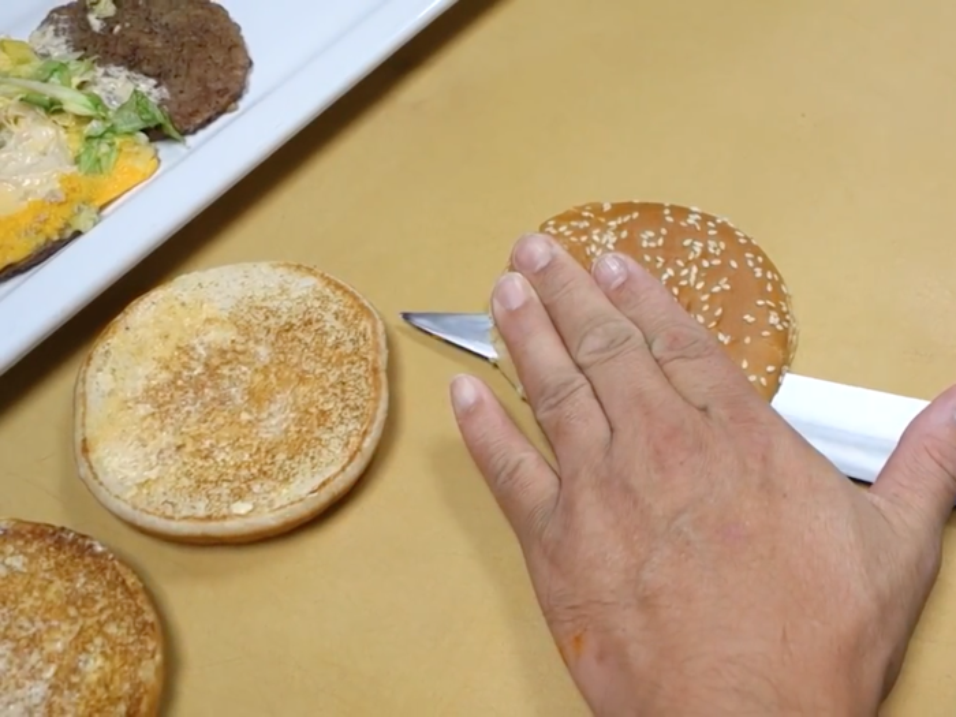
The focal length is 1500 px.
What depth does the camera see the toasted bun half @ 232,402 at? (in cm) Number only. 46.1
Tell me which of the seeded bun crown @ 695,276 and the spot at 643,60 is more distant from the lens. spot at 643,60
How far from the camera would you say the spot at 12,108 is? (in cm) Number only. 53.3
Could you estimate how far the spot at 816,99 is from the camera? (in cm) Number only. 54.3
Find the depth of the spot at 26,474. (in cm) Number only. 47.7
